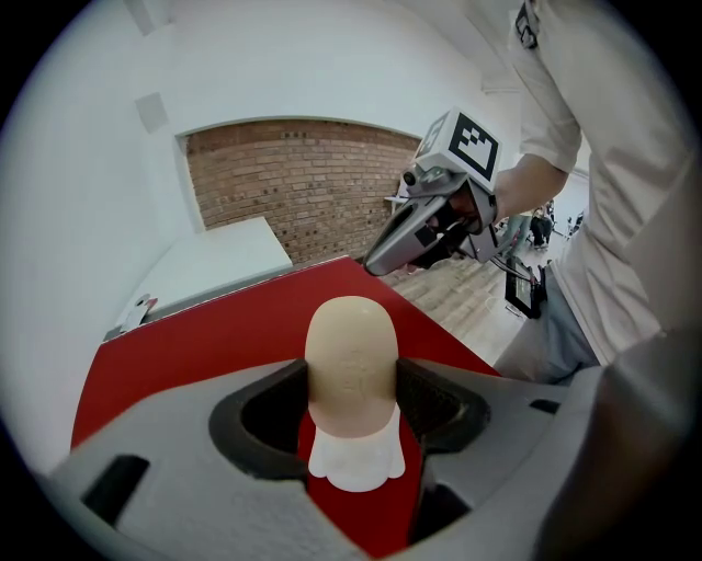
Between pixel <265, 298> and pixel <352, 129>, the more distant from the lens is pixel <352, 129>.
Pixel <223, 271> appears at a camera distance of 441 mm.
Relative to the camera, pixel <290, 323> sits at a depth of 290 mm.
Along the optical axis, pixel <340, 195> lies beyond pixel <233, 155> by 641 mm.
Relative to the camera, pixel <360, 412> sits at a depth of 84 mm.
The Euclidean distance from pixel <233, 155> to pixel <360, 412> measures 1544 mm.
